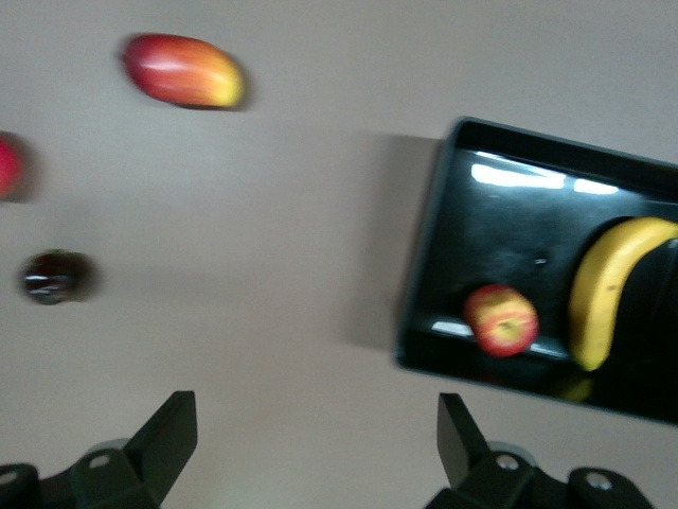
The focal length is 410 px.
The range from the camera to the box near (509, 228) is 0.471 m.
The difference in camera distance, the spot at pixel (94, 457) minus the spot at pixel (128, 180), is -0.367 m.
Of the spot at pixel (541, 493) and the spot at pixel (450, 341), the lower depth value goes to the spot at pixel (541, 493).
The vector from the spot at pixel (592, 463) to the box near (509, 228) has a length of 0.331 m.
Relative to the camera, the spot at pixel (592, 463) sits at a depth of 0.525 m.
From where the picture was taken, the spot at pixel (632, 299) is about 0.483 m away.
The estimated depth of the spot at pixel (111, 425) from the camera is 0.533 m.
